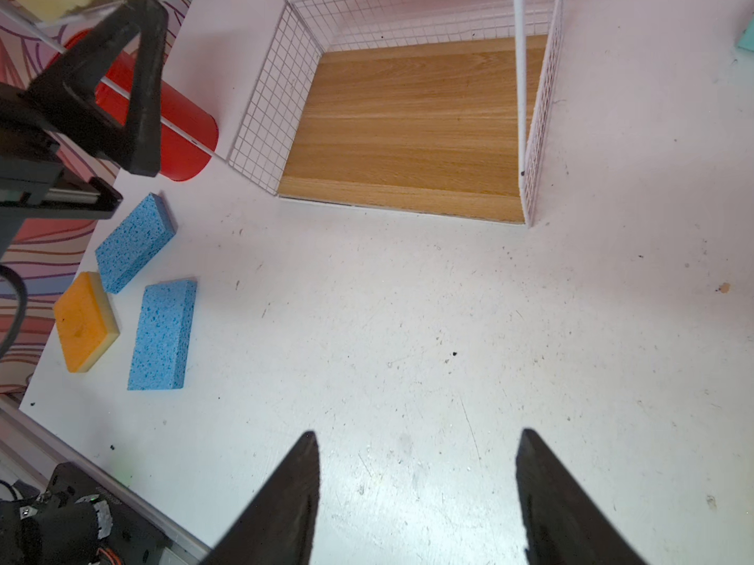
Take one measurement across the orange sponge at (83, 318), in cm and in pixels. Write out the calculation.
Physical span ~ 11.5 cm
Endpoints: (73, 282), (96, 360)
Span in pixels = sqrt((96 - 73)**2 + (360 - 282)**2) = 81 px
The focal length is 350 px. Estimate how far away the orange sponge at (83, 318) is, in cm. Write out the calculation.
Depth = focal length * physical span / span in pixels = 350 * 11.5 / 81 = 49.7 cm
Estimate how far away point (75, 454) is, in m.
0.439
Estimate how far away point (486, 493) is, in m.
0.278
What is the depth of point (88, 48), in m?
0.175
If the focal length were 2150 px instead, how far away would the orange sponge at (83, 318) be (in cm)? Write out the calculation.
Depth = focal length * physical span / span in pixels = 2150 * 11.5 / 81 = 305.2 cm
